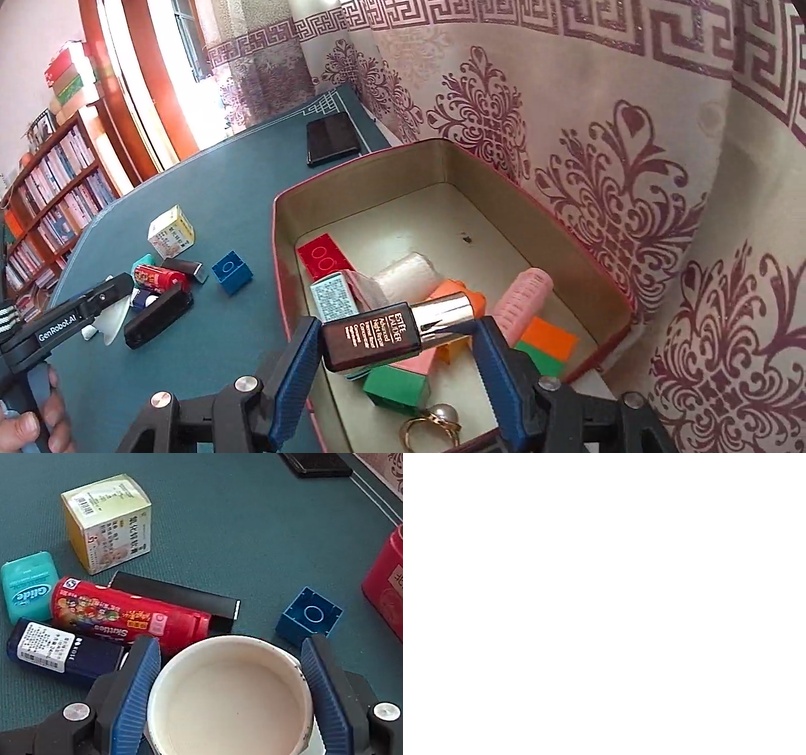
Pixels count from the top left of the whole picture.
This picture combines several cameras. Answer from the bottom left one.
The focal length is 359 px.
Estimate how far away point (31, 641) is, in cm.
17.0
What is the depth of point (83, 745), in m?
0.067
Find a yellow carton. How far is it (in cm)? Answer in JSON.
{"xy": [109, 521], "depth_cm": 21.7}
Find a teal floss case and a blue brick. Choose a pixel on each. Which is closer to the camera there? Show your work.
Teal floss case: at (28, 582), depth ≈ 20.3 cm
Blue brick: at (310, 617), depth ≈ 22.5 cm
Depths: 20.3 < 22.5
Closer to the camera: teal floss case
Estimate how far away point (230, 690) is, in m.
0.108
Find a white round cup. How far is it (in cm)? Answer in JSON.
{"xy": [234, 727], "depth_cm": 10.0}
